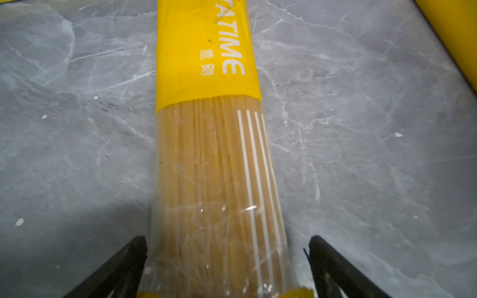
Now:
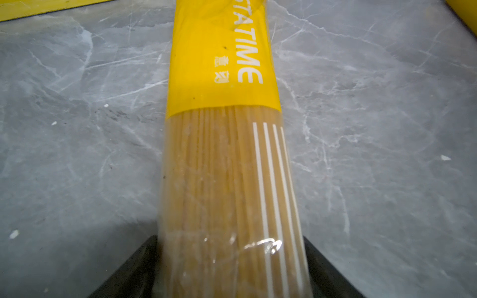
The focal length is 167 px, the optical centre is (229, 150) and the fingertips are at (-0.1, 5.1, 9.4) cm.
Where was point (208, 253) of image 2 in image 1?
[205, 220]
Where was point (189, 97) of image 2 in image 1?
[179, 90]
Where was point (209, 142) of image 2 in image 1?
[199, 129]
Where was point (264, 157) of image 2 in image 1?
[248, 140]
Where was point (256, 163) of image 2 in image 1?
[241, 146]
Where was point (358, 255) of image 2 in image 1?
[326, 217]
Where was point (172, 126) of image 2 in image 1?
[164, 117]
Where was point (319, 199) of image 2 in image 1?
[295, 174]
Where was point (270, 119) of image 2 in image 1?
[252, 107]
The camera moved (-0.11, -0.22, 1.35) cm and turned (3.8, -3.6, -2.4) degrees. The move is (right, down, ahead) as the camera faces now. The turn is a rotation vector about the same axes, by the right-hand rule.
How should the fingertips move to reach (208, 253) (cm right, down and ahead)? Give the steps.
In image 1: (205, 220)
Lens distortion: small
Without the rotation = (205, 220) rotated by (-3.8, 3.6, 2.4) degrees = (212, 232)
Disparity in y = 232 - 253 = -21 px
Pixels from centre = 232 - 150 = 82 px
Depth = (focal length * move down - pixels from centre * move ahead) / disparity = (167 * (-0.22) - 82 * 1.35) / (-21) = (-36.74 - 110.7) / (-21) = -147.44 / (-21) = 7.0 cm
Right of the camera ≈ -0.8 cm
Down from the camera ≈ 4.1 cm
Offset = (right, down, depth) - fingertips = (-0.8, 4.1, 7.0) - (-0.1, 5.1, 9.4) = (-0.7, -1.0, -2.4) cm
Between the fingers? no
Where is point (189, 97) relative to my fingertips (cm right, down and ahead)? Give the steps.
In image 1: (179, 90)
Lens distortion: small
Without the rotation = (179, 90) rotated by (-3.8, 3.6, 2.4) degrees = (193, 101)
Disparity in x = 193 - 189 = 4 px, too small to triangulate
Depth ≈ 10.0 cm
Right of the camera ≈ -2.4 cm
Down from the camera ≈ -3.0 cm
Offset = (right, down, depth) - fingertips = (-2.4, -3.0, 10.0) - (-0.1, 5.1, 9.4) = (-2.3, -8.1, 0.6) cm
Between the fingers? no
